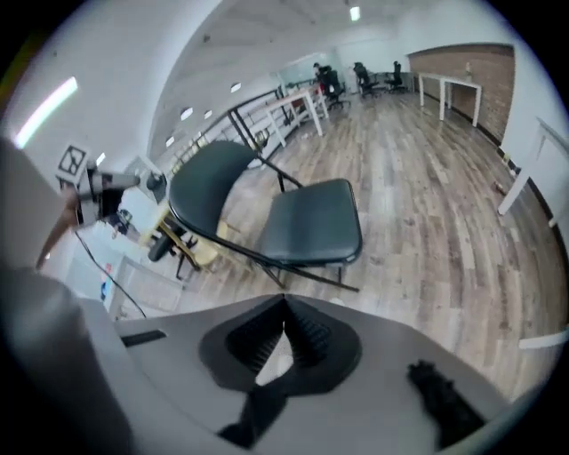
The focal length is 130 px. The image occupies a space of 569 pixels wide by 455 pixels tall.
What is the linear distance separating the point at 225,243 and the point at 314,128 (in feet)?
9.521

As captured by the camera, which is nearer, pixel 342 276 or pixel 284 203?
pixel 284 203

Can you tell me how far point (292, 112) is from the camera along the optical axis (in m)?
2.520

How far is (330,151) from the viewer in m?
1.513

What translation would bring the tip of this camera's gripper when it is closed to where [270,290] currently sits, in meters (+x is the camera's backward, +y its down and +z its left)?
(-0.735, 0.361, 0.106)

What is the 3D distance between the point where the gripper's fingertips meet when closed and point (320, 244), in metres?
0.332

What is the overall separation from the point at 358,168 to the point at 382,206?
0.528 m

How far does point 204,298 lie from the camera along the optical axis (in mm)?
1040

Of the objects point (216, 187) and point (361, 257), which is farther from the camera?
point (361, 257)

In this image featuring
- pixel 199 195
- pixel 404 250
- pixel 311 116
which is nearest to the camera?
pixel 199 195

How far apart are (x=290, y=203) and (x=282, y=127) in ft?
10.615

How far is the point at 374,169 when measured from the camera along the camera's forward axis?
1045 millimetres

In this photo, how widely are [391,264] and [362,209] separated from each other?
0.434m

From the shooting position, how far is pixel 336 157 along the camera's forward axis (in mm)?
1384

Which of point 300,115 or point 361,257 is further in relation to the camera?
point 300,115

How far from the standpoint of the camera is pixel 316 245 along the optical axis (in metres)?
0.425

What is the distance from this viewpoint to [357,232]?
0.389 meters

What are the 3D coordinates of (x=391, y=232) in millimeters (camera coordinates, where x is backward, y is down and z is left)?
(-705, 26, -643)

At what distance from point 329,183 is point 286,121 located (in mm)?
3208

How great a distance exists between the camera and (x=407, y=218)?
69.6 cm

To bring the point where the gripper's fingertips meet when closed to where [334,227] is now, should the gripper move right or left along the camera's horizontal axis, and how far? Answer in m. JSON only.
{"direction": "right", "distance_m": 0.165}

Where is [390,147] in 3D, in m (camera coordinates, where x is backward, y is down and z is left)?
(-1.118, -0.882, -1.130)

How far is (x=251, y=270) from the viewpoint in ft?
3.213

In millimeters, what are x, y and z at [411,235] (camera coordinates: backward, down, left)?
(-635, 41, -744)

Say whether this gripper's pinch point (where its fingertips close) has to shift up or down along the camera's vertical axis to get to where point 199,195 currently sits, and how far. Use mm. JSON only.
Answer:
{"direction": "up", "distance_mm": 152}

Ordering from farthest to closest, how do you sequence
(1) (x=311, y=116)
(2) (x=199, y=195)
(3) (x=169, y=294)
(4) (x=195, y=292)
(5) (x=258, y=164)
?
(1) (x=311, y=116) > (5) (x=258, y=164) > (3) (x=169, y=294) > (4) (x=195, y=292) > (2) (x=199, y=195)

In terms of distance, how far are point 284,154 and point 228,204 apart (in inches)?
47.56
